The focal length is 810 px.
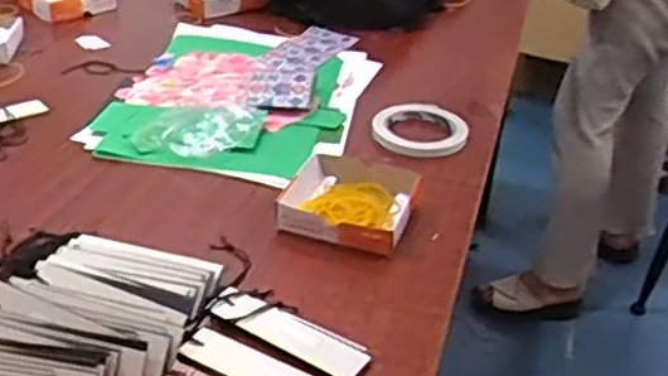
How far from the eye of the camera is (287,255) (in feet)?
2.333

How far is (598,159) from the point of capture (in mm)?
1829

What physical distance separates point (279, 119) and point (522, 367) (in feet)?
3.235

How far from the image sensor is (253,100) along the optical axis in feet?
3.055

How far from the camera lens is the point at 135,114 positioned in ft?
2.984

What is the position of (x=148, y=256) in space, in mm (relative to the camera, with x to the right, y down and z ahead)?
(-153, 57, 661)

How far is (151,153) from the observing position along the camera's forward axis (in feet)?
2.755

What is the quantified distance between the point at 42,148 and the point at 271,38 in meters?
0.412

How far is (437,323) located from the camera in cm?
63.6

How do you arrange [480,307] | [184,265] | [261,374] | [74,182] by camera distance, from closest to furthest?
[261,374], [184,265], [74,182], [480,307]

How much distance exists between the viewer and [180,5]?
126.5cm

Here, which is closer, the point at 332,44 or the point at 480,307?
the point at 332,44

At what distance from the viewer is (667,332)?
1.822 m

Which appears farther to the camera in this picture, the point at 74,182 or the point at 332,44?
the point at 332,44

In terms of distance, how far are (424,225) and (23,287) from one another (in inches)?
14.23

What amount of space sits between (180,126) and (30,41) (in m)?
0.370

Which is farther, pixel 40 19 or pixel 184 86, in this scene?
pixel 40 19

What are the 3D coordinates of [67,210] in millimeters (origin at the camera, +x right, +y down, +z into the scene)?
(-247, 20, 741)

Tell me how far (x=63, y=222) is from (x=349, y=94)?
0.414m

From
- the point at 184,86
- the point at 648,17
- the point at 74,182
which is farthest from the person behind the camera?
the point at 648,17

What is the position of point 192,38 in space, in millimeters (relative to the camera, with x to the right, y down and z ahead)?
(-195, -206, 1105)

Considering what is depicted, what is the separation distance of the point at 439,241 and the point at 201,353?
26.3 cm

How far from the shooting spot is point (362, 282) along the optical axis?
26.98 inches
